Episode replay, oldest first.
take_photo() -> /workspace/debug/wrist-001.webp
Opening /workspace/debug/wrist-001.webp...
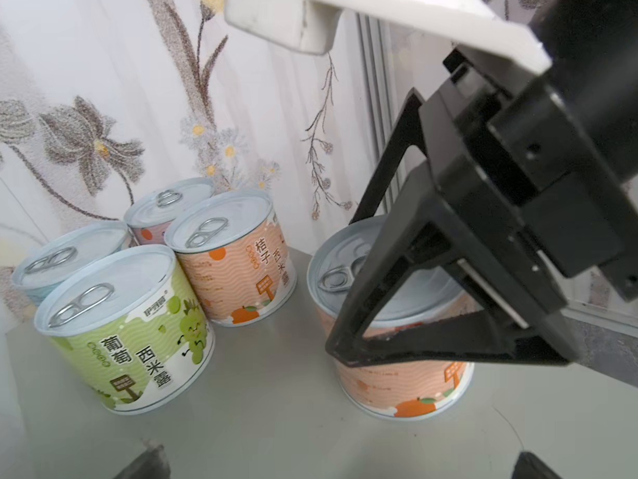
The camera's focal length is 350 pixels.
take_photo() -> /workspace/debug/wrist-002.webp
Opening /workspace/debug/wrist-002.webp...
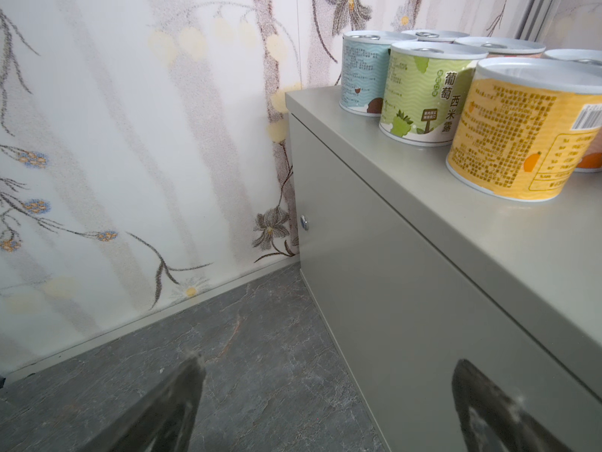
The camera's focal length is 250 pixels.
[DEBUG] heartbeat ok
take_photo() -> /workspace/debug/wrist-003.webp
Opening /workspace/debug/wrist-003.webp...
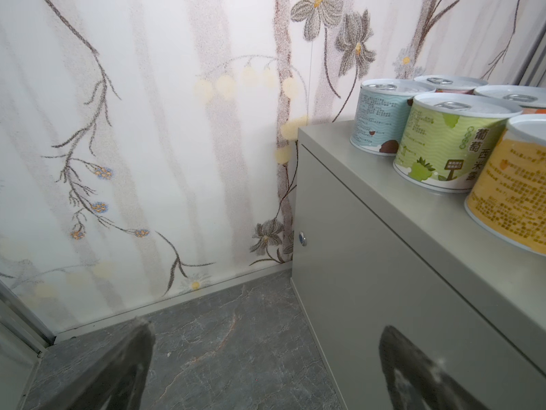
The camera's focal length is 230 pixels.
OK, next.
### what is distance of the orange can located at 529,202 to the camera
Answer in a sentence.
The depth of the orange can located at 529,202 is 0.147 m.

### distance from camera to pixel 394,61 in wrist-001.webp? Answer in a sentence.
The camera is separated from pixel 394,61 in wrist-001.webp by 0.698 m.

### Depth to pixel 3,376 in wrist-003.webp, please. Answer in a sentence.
The camera is separated from pixel 3,376 in wrist-003.webp by 0.383 m.

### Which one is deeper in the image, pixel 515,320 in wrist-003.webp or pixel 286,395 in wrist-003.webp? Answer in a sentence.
As for pixel 286,395 in wrist-003.webp and pixel 515,320 in wrist-003.webp, the farther away is pixel 286,395 in wrist-003.webp.

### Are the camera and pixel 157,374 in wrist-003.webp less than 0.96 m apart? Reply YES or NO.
YES

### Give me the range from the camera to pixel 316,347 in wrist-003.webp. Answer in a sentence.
From the look of it, pixel 316,347 in wrist-003.webp is 0.441 m from the camera.

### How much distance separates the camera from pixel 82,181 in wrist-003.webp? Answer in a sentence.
Looking through the camera, pixel 82,181 in wrist-003.webp is about 0.355 m away.

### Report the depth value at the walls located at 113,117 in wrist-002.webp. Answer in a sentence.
The camera is separated from the walls located at 113,117 in wrist-002.webp by 0.358 m.

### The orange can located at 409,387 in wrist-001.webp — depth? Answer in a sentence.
The distance between the camera and the orange can located at 409,387 in wrist-001.webp comes out to 0.146 m.

